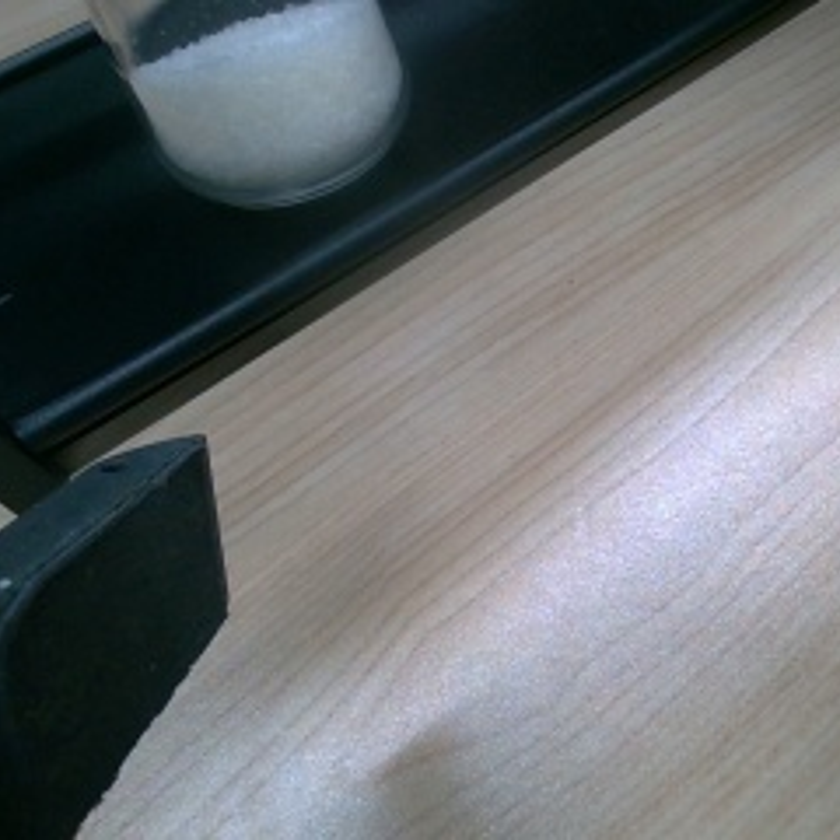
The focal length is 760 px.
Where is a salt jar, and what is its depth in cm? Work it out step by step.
Position in the image: (267, 78)
Edges: (138, 103), (404, 103)
Apparent size = 404 − 138 = 266 px
Real size ≈ 6.1 cm
Depth = focal length × real size / apparent size = 760 × 6.1 / 266 = 17.4 cm
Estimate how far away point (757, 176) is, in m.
0.178
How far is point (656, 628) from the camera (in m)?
0.116
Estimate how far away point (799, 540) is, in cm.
12.0
